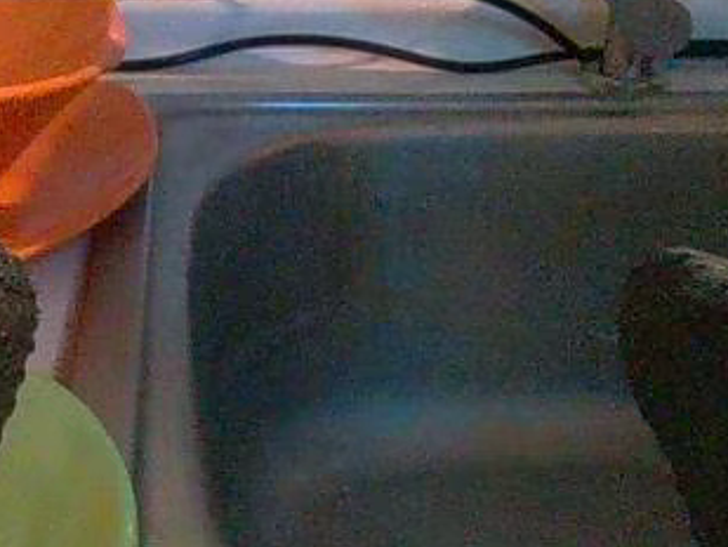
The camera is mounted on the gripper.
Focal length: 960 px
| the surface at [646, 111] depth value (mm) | 473 |
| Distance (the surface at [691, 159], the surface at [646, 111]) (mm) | 30 |
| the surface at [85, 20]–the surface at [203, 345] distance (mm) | 143 |
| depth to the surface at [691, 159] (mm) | 471 |
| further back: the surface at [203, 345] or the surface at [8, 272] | surface at [203, 345] |
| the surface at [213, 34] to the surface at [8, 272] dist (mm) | 418 |
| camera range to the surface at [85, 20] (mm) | 344 |
